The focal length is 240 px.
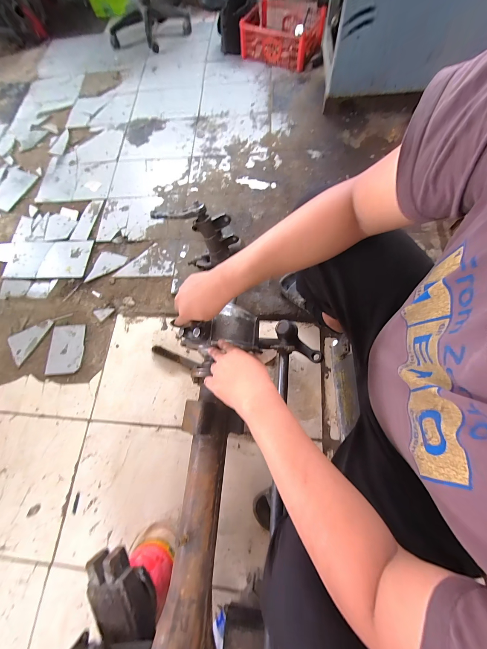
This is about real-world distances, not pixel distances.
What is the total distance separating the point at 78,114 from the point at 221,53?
2.680 ft

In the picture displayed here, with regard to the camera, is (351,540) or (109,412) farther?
(109,412)

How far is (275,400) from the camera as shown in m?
0.343

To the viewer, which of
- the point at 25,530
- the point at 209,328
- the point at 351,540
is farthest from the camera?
the point at 25,530

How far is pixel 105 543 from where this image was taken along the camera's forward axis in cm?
69.0

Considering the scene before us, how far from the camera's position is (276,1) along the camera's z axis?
1.122 meters

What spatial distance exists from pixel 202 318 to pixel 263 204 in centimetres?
82.6

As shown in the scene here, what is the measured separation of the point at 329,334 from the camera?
34.57 inches

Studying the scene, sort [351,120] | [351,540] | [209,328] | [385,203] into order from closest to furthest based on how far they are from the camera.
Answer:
[351,540] → [385,203] → [209,328] → [351,120]

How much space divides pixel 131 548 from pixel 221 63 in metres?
2.097

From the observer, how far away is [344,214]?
0.353m

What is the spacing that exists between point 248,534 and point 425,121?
0.957 m

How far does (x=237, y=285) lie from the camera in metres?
0.417

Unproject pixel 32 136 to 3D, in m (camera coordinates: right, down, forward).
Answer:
(-1.058, -0.943, 1.229)

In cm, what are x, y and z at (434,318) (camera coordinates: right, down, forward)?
(20.0, -0.6, 25.7)

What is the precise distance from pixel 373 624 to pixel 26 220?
1549 millimetres

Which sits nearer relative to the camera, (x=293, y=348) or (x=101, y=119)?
(x=293, y=348)

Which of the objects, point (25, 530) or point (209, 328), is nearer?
point (209, 328)

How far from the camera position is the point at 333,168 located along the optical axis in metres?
1.080

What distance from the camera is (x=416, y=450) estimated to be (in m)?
0.248

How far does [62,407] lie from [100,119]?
139.5 cm

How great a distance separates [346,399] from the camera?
2.274 feet

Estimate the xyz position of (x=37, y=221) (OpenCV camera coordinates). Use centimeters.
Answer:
(-90.4, -45.1, 107.4)
